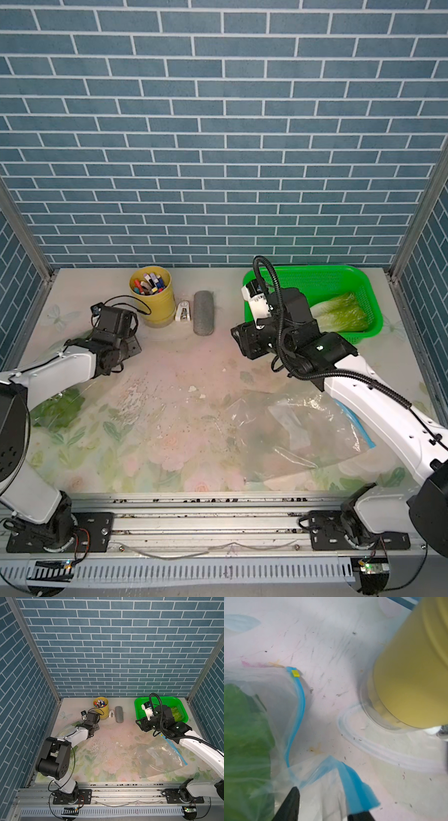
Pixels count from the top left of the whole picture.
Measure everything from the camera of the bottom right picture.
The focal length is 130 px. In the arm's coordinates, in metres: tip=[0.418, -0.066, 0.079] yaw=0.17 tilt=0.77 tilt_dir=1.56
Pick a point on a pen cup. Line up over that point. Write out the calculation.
Pen cup: at (437, 664)
Going straight down, the gripper lands at: (313, 775)
Offset right in the picture ≈ 0.068 m
Offset up in the picture ≈ 0.075 m
Picture right, in the arm's axes = (cos(yaw), sin(yaw)) = (cos(0.17), sin(0.17)) = (0.986, 0.169)
Picture up, in the arm's axes = (-sin(yaw), cos(yaw)) = (-0.169, 0.986)
Move = offset right × picture right + offset up × picture up = 0.068 × (0.986, 0.169) + 0.075 × (-0.169, 0.986) = (0.054, 0.085) m
Goal = tip + move = (0.418, -0.066) + (0.054, 0.085) = (0.472, 0.019) m
Length of the move = √(0.054² + 0.085²) = 0.101 m
Lined up already (within 0.02 m)? 0.101 ≥ 0.02, so no
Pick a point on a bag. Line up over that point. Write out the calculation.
Bag: at (273, 689)
Going straight down, the gripper lands at: (313, 775)
Offset right in the picture ≈ -0.058 m
Offset up in the picture ≈ 0.103 m
Picture right, in the arm's axes = (cos(yaw), sin(yaw)) = (cos(0.17), sin(0.17)) = (0.986, 0.169)
Picture up, in the arm's axes = (-sin(yaw), cos(yaw)) = (-0.169, 0.986)
Move = offset right × picture right + offset up × picture up = -0.058 × (0.986, 0.169) + 0.103 × (-0.169, 0.986) = (-0.075, 0.092) m
Goal = tip + move = (0.418, -0.066) + (-0.075, 0.092) = (0.343, 0.026) m
Length of the move = √((-0.075)² + 0.092²) = 0.119 m
Lined up already (within 0.02 m)? 0.119 ≥ 0.02, so no
